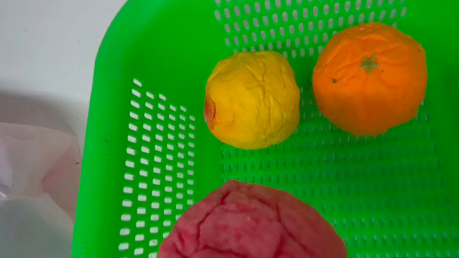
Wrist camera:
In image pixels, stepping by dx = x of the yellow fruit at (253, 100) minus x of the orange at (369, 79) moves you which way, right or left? left
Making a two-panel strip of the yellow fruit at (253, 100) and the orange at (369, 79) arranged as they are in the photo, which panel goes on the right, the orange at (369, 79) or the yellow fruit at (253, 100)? the orange
